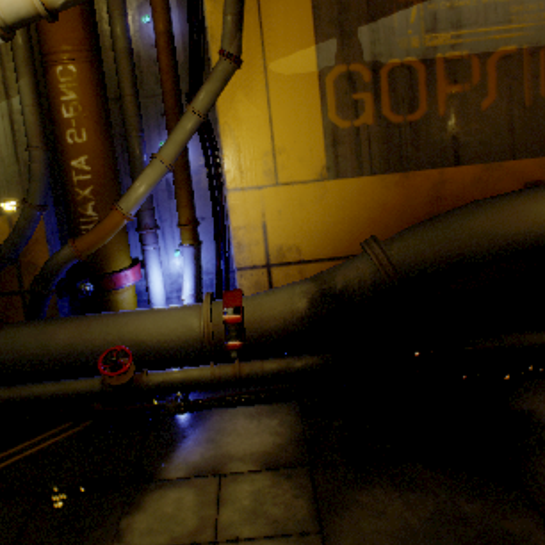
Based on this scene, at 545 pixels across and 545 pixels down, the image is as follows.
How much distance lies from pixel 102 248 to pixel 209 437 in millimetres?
2928

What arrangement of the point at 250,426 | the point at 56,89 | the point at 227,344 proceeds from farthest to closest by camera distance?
the point at 56,89 → the point at 227,344 → the point at 250,426

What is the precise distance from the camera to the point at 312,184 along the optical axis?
734 cm

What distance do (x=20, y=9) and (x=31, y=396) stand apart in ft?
13.3

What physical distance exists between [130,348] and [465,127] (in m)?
4.93

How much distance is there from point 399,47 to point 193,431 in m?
5.08

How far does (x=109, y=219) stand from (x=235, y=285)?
2.18 m

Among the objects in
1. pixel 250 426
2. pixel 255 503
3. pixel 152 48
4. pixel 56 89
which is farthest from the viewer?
pixel 152 48

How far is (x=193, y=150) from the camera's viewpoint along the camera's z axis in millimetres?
7582

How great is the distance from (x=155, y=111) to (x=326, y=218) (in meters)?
2.71

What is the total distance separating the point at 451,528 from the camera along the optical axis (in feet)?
13.9

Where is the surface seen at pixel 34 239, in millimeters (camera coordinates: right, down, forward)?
(-3143, -472, 7375)

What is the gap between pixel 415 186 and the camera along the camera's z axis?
741 cm

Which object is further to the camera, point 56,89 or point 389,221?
point 389,221

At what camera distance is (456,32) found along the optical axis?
22.6ft

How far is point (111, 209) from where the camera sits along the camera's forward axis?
679 centimetres

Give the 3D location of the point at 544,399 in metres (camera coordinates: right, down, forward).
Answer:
(2.51, 1.13, 5.65)

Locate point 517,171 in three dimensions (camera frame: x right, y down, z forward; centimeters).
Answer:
(315, -135, 741)

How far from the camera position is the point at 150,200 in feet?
24.3

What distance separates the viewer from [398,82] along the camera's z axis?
702cm

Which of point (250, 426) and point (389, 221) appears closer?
point (250, 426)

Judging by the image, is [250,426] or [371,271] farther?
[371,271]

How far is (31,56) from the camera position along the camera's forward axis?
6.54 m
